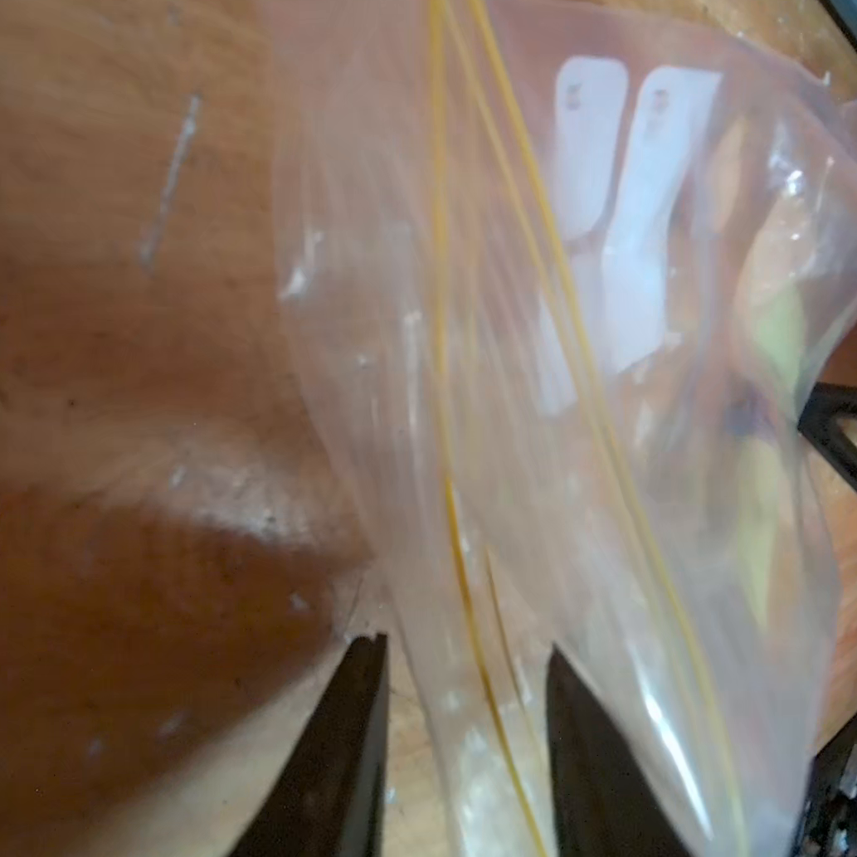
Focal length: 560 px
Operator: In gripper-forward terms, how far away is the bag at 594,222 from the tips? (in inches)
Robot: 2.1 in
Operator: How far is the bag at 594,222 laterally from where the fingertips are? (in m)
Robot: 0.027 m right
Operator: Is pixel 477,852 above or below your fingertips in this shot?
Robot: below
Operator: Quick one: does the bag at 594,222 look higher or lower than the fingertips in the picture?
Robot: higher
